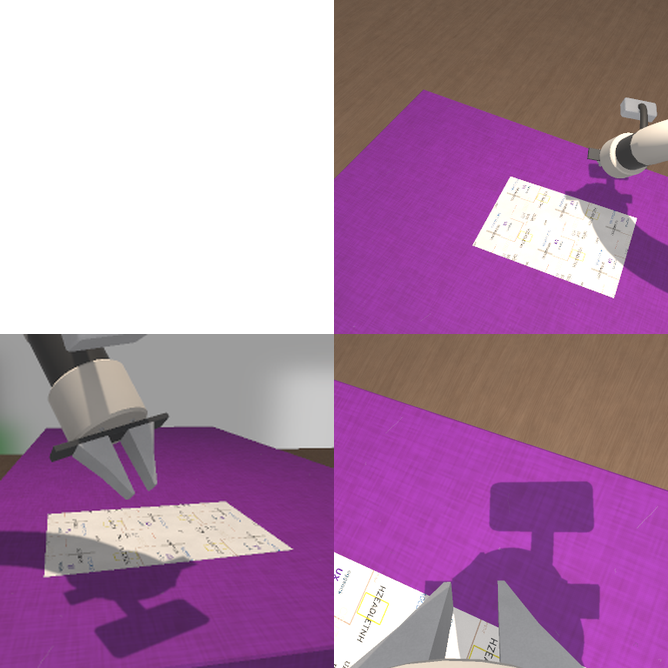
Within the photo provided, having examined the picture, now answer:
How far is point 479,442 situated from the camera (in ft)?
0.837

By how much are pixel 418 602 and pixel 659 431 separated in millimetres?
980

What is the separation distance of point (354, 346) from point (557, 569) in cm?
154.8

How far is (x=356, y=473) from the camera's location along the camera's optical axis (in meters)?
0.272

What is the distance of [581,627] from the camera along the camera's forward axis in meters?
0.198

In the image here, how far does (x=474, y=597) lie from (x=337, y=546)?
5.97 inches

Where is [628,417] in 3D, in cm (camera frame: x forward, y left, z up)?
(92.7, -46.4, 30.4)

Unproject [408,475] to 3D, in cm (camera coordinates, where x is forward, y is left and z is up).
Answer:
(26.0, 9.6, 2.6)

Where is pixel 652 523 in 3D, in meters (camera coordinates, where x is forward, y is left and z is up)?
(0.208, -0.125, -0.019)

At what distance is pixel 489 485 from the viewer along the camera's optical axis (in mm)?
242

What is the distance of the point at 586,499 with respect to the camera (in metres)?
0.222

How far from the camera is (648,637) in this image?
0.617ft

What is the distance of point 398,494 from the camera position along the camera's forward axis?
0.841 ft

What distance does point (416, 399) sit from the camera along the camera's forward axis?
1116mm

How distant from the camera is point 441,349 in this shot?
1.163 meters
